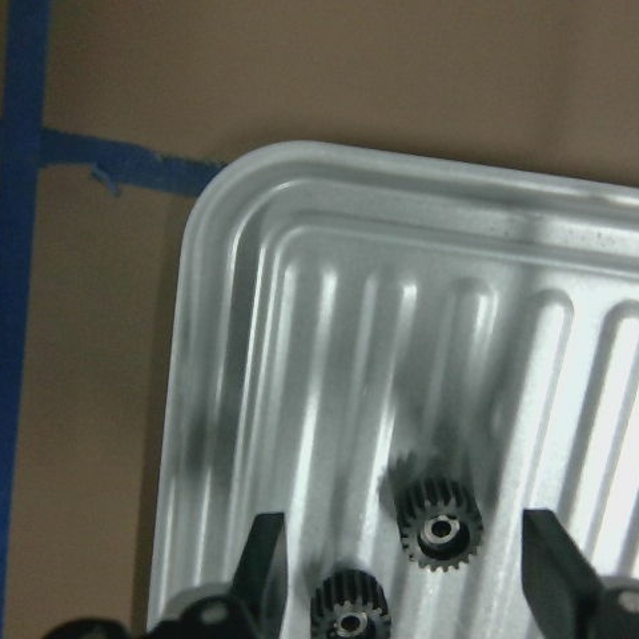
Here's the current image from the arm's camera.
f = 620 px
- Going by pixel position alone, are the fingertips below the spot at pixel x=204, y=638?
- no
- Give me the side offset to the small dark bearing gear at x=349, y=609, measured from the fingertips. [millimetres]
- left: 14 mm
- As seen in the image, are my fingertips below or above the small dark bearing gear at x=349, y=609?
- above
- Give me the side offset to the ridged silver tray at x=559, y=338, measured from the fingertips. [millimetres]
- right: 40 mm
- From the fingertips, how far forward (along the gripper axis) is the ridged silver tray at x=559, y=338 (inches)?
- 0.2 in
